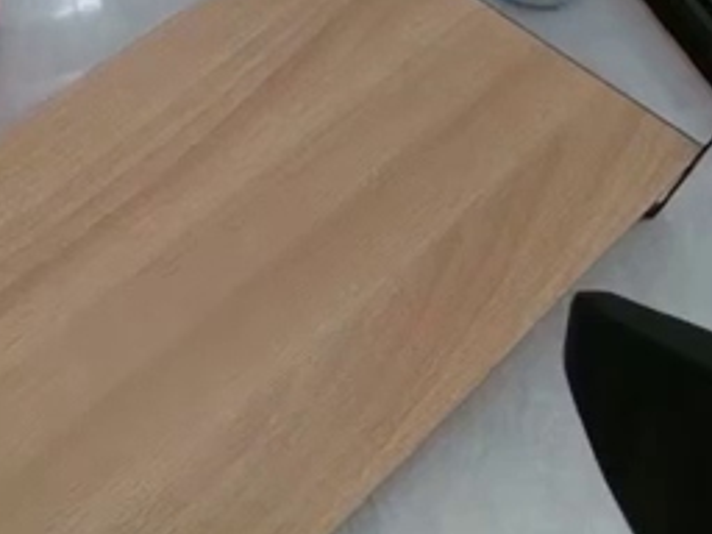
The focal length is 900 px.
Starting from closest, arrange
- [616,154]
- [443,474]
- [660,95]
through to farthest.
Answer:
[443,474] → [616,154] → [660,95]

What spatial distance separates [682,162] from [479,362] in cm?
13.1

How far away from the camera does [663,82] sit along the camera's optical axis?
19.06 inches

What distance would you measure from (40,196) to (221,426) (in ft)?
0.38

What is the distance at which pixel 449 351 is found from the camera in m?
0.33

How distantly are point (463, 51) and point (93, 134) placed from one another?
167 mm

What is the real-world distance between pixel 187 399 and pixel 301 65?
6.32 inches

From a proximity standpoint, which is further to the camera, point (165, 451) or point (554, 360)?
point (554, 360)

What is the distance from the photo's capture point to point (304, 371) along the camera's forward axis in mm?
316

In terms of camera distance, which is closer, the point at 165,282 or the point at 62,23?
the point at 165,282

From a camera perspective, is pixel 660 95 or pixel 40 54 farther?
pixel 660 95

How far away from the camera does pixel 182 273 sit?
32.6 cm

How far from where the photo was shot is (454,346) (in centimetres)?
33.0

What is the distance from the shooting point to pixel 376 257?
344 mm

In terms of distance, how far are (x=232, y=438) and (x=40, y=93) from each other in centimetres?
21.2

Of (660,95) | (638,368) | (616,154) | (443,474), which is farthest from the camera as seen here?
(660,95)

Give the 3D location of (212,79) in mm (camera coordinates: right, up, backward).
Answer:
(-61, 80, -376)

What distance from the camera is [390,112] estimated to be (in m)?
0.38

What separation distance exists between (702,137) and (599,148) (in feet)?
0.35

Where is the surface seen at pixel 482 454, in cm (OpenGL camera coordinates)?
(4.5, -7.0, -36.2)

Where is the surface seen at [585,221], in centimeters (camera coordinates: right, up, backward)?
(8.5, 1.8, -36.8)

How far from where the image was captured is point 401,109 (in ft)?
1.26

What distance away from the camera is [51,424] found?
28.8cm
